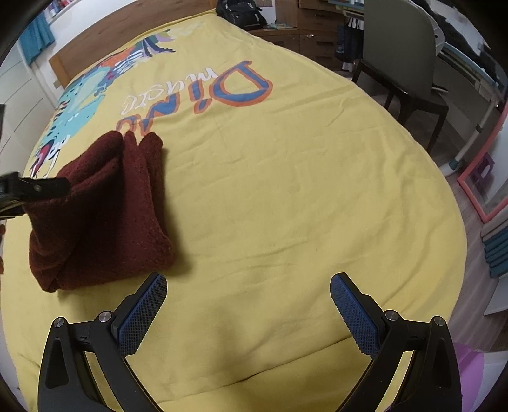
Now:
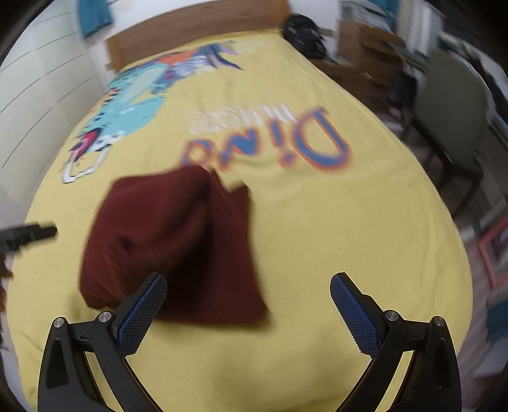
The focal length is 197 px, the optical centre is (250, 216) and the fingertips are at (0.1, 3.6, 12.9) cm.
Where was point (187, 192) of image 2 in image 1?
[98, 152]
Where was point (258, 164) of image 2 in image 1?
[175, 118]
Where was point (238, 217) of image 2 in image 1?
[143, 161]
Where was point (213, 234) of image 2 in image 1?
[124, 184]
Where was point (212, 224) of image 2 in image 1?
[123, 175]
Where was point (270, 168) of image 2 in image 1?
[185, 118]
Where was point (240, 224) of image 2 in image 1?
[144, 166]
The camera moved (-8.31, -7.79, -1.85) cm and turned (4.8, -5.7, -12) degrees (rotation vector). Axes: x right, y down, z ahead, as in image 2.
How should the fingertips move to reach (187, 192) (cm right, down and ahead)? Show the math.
Match in image 1: (98, 152)
Lens distortion: too large to triangulate
Depth by eye: about 24.6 cm
Right of the camera: about -8.2 cm
Down from the camera: about -3.1 cm
From the fingertips = (right, down, depth) - fingertips = (-8.2, -3.1, 24.6) - (0.1, 3.6, 12.9) = (-8.3, -6.7, 11.7) cm
Is that point where the fingertips would close? no
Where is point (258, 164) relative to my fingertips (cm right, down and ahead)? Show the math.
Match in image 1: (175, 118)
Lens distortion: too large to triangulate
Depth by eye: about 35.4 cm
Right of the camera: about 1.5 cm
Down from the camera: about -9.7 cm
From the fingertips = (right, down, depth) - fingertips = (1.5, -9.7, 35.4) - (0.1, 3.6, 12.9) = (1.4, -13.3, 22.5) cm
Is that point where the fingertips would close? no
